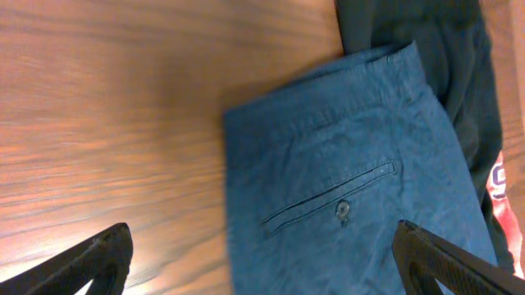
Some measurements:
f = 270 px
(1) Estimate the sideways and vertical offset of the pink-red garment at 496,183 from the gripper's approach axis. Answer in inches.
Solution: right 11.9 inches / down 4.4 inches
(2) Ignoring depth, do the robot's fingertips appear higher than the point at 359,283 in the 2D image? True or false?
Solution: true
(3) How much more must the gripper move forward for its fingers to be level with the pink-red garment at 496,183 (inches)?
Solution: 8.6 inches
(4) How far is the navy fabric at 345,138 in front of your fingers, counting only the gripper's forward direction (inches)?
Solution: 5.9 inches
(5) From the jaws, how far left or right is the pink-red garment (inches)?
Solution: right 11.9 inches
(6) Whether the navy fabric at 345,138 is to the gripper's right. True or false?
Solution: true
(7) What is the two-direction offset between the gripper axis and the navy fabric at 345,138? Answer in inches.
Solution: right 3.0 inches / down 0.9 inches
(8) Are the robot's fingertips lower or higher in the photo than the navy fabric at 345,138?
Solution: lower
